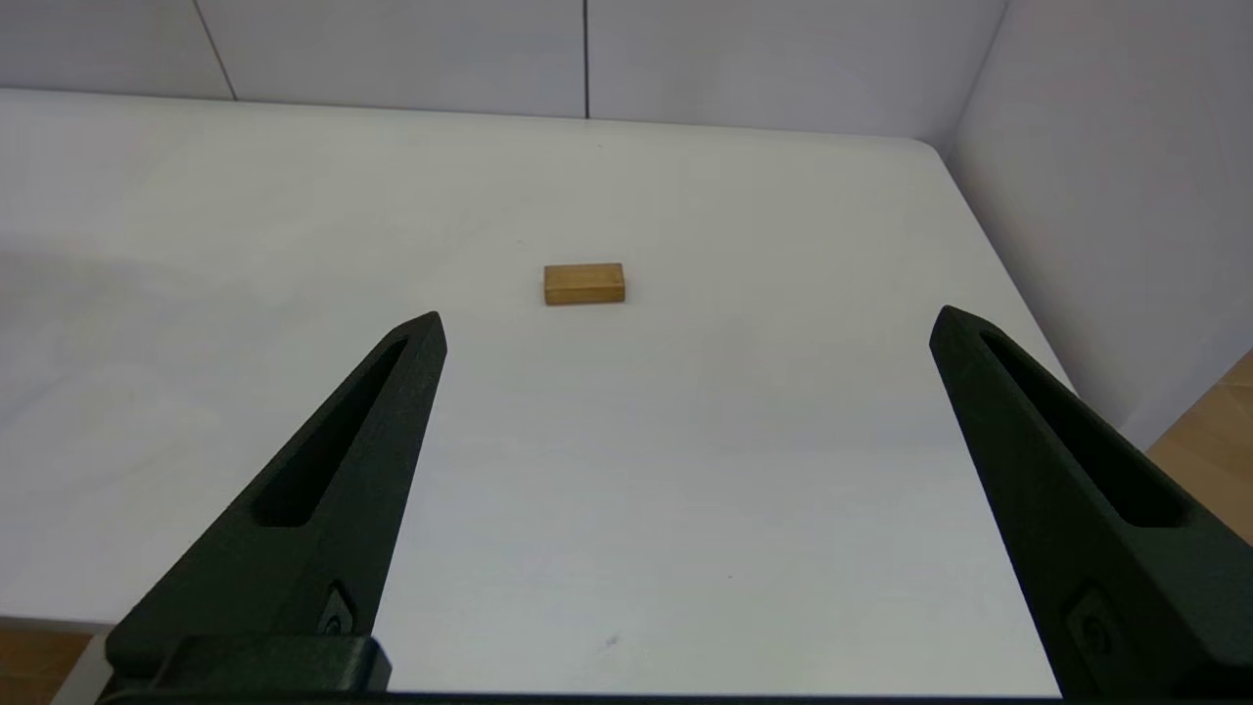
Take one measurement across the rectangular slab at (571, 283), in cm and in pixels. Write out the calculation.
True span ~ 5.7 cm
Edges: (543, 285), (623, 282)
Span in pixels = sqrt((623 - 543)**2 + (285 - 282)**2) = 80 px
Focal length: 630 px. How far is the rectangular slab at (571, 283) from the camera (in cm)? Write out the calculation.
Distance from the camera = focal length * true span / span in pixels = 630 * 5.7 / 80 = 44.9 cm
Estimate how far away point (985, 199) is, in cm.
58.6
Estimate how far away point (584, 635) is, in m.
0.287
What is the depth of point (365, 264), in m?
0.487
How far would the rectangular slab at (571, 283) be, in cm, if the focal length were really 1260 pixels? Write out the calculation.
Distance from the camera = focal length * true span / span in pixels = 1260 * 5.7 / 80 = 89.8 cm
